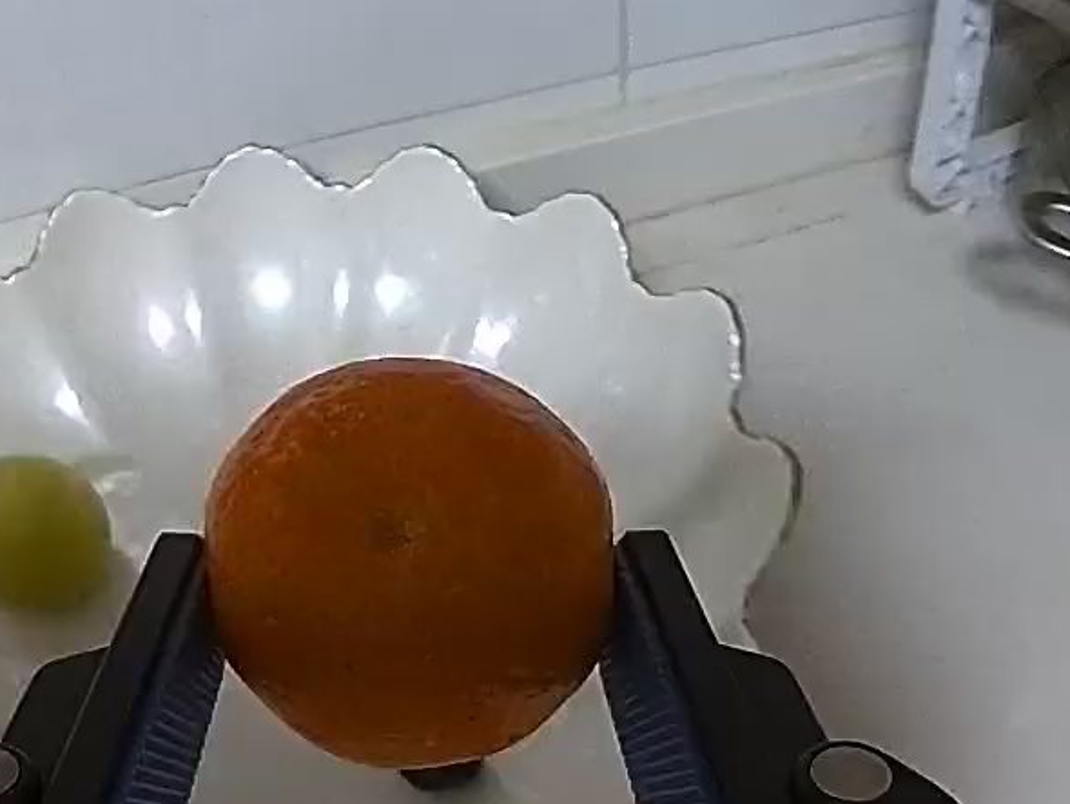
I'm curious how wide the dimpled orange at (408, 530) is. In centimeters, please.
4.1 cm
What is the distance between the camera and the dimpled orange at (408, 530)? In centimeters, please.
10.4 cm
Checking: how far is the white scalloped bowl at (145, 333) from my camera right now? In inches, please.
14.9 in
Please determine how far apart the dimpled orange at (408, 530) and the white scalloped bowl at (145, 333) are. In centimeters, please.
28.9 cm
